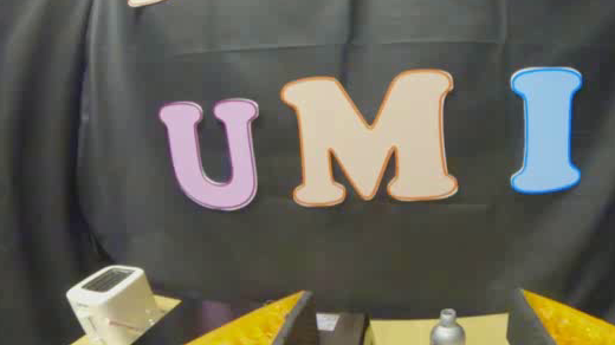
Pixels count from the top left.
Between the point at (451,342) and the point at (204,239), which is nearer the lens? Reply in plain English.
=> The point at (451,342) is in front.
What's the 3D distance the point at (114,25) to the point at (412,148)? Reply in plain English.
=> Around 0.949 m.
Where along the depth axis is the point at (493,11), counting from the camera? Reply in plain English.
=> 0.673 m, roughly.
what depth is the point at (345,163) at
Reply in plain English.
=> Depth: 0.822 m.
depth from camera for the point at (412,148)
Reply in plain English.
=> 0.775 m, roughly.
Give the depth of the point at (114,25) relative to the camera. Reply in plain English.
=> About 0.982 m.
